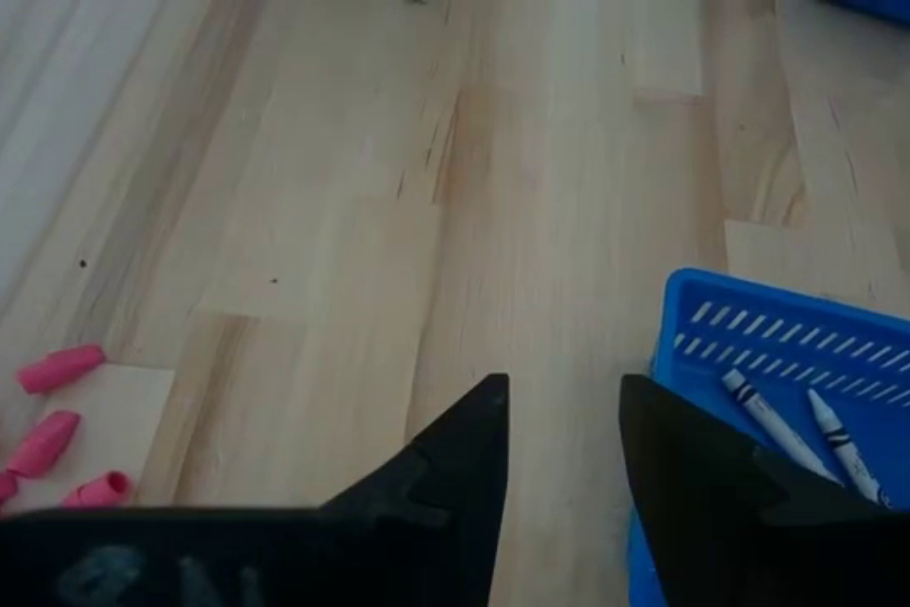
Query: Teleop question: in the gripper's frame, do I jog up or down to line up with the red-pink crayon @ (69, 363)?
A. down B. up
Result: A.
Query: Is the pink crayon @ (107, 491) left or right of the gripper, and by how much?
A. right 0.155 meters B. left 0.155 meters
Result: B.
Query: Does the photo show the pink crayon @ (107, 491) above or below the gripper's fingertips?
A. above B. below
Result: B.
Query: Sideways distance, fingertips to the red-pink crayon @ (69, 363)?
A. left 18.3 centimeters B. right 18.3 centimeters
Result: A.
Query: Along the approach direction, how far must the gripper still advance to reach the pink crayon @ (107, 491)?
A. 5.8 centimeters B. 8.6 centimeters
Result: A.
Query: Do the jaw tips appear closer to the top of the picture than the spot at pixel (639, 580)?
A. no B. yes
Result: B.
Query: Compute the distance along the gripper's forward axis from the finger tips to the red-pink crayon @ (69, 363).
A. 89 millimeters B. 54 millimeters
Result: A.
